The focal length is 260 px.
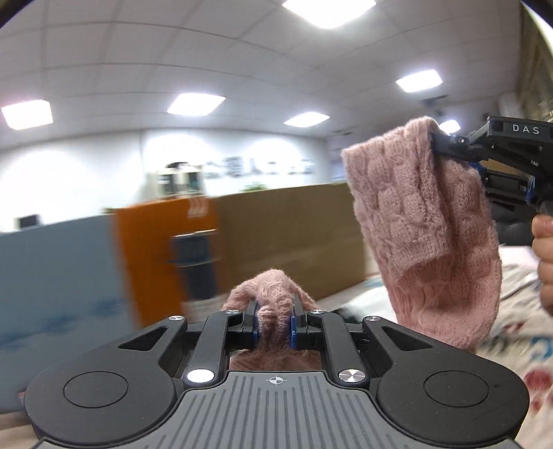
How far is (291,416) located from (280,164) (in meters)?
5.368

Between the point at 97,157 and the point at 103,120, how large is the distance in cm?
60.3

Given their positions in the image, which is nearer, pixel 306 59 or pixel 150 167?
pixel 306 59

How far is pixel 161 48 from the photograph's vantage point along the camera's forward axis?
68.59 inches

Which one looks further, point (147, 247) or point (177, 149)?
point (177, 149)

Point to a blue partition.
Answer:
(55,276)

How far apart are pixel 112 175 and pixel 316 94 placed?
10.910 feet

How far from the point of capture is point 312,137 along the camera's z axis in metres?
5.781

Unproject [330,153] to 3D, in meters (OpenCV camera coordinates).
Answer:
(1.319, -2.108, 6.105)

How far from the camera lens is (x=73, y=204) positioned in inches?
108.98

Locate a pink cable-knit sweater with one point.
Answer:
(425, 228)

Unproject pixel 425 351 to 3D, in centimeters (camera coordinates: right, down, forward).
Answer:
(4.6, 3.5, 6.5)

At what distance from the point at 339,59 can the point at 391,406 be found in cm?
334.9

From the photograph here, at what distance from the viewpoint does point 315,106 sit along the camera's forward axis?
13.079ft

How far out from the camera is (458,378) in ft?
0.163

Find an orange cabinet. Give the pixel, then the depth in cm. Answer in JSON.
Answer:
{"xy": [162, 248], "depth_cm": 40.7}

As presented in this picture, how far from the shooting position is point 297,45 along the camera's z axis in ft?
7.061

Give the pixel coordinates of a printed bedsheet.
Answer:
(518, 311)

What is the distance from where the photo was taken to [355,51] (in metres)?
2.310

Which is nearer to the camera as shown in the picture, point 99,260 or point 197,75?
point 99,260

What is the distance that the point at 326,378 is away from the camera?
6.1 cm

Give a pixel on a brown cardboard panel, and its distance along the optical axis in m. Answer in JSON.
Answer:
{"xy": [290, 235], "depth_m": 0.587}
